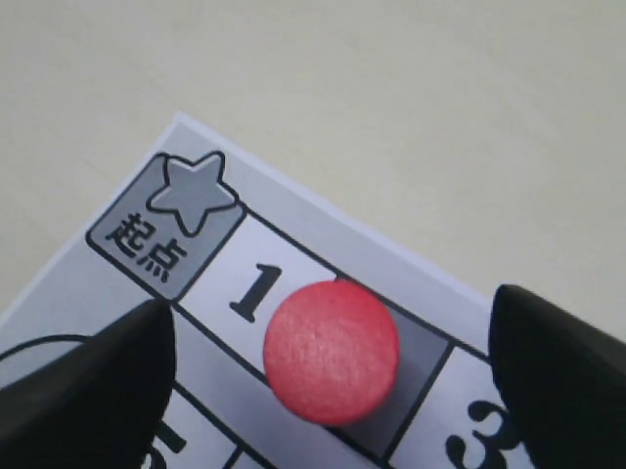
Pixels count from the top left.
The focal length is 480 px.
(1) What's the range from the camera to the point at (242, 114) in centimetres? Tell me briefly.
Solution: 21.7 centimeters, roughly.
(2) What's the range from the camera to the point at (439, 95) in centimetres? Tell me briefly.
Solution: 20.6 centimeters, roughly.
(3) What's the range from the camera to the point at (606, 65) in centimetres? Tell me briefly.
Solution: 19.9 centimeters, roughly.
(4) What's the range from the camera to the point at (483, 385) in centimetres? Tell me briefly.
Solution: 16.1 centimeters, roughly.
